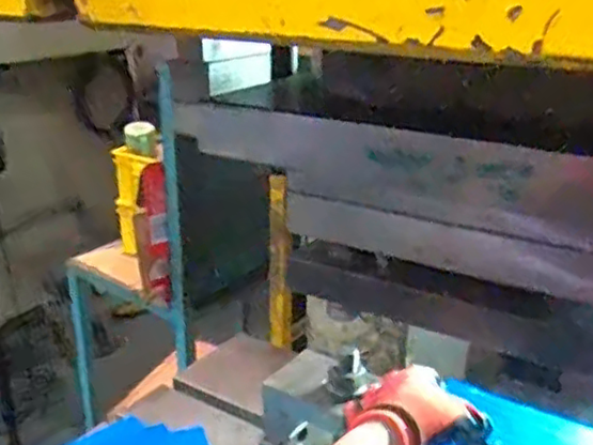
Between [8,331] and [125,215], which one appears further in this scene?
[8,331]

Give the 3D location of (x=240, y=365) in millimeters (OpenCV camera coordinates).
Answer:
(-82, 210, 1034)

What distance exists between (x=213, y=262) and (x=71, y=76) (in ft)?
5.19

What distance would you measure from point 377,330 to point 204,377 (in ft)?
0.86

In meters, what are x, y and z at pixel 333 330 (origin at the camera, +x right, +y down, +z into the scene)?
(0.055, 0.157, 1.034)

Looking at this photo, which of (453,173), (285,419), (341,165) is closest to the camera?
(453,173)

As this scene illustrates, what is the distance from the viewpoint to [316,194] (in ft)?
1.19

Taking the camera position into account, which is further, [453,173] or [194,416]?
[194,416]

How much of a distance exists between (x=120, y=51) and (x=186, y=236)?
1536 millimetres

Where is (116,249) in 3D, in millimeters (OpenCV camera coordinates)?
(-408, 62, 1595)

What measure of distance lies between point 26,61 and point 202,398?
1.85 meters

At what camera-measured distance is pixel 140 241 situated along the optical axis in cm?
135.7

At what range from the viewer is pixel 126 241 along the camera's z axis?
1578mm

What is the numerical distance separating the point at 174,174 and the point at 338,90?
3.172ft

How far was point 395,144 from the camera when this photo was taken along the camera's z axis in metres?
0.31

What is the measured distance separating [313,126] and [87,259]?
1317 mm

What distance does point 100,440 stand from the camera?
0.88 meters

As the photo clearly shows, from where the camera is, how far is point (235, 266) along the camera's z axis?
1.41m

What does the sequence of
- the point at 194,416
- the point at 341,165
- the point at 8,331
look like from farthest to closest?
the point at 8,331 > the point at 194,416 > the point at 341,165

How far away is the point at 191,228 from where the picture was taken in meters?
1.33

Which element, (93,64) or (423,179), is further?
(93,64)

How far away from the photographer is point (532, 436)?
565 mm

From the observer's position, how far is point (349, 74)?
338mm
